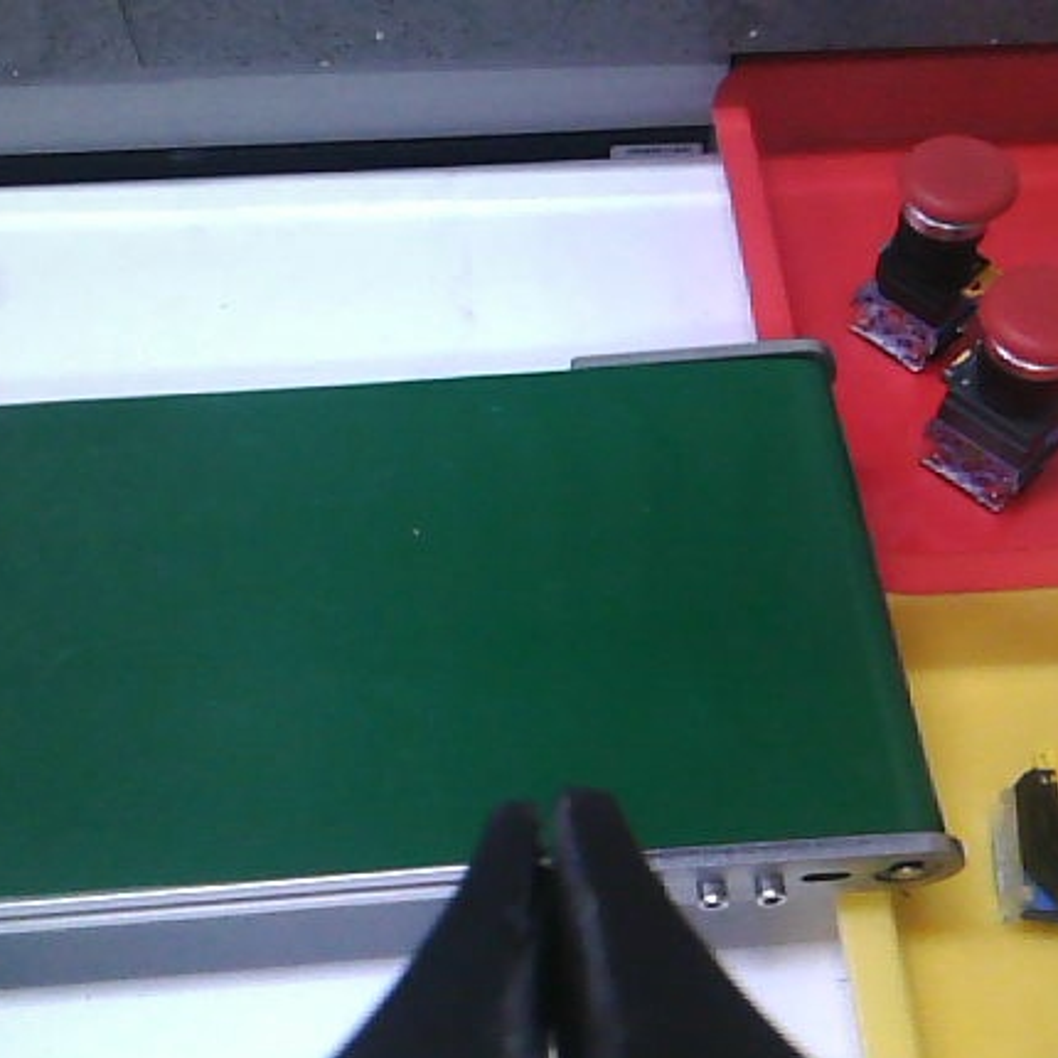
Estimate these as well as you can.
Is the yellow tray at (1002, 1014) closer to the right or left edge of the photo?
right
Say someone nudges the yellow tray at (1002, 1014) straight away from the middle of the picture. Would it slide left or right?
right
Is a leftward sweep from the image centre the one that risks meeting the red cap at (958, 178)?
no
